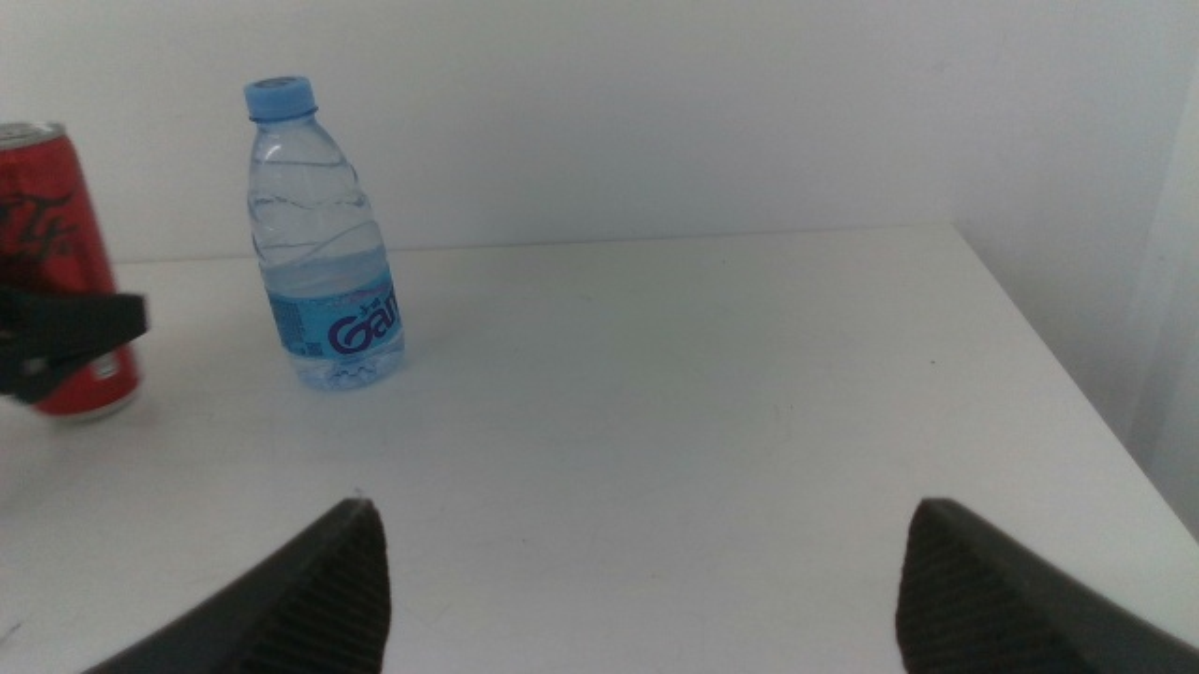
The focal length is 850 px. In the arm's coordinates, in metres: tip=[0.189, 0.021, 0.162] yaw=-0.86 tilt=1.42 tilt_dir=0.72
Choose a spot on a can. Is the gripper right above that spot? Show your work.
Can: pixel (66, 264)
Spot straight below the gripper: below the picture
Offset right in the picture ≈ -0.279 m
Offset up in the picture ≈ 0.300 m
Picture right, in the arm's axes = (cos(yaw), sin(yaw)) = (cos(-0.86), sin(-0.86)) = (0.652, -0.758)
Picture up, in the arm's axes = (-sin(yaw), cos(yaw)) = (0.758, 0.652)
Move = offset right * picture right + offset up * picture up = -0.279 * (0.652, -0.758) + 0.300 * (0.758, 0.652) = (0.045, 0.407) m
Goal = tip + move = (0.189, 0.021) + (0.045, 0.407) = (0.234, 0.428) m
Length of the move = sqrt(0.045^2 + 0.407^2) = 0.409 m
Lined up (within 0.02 m)? 0.409 >= 0.02, so no
